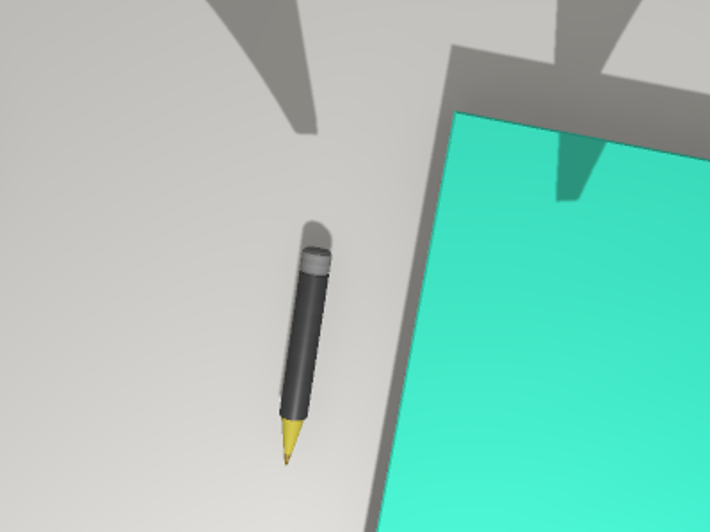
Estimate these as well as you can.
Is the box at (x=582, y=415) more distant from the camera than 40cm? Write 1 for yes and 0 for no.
0
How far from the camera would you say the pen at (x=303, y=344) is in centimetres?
25.7cm
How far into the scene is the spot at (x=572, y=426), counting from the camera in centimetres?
23.8cm
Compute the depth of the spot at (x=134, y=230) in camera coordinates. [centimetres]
26.8cm
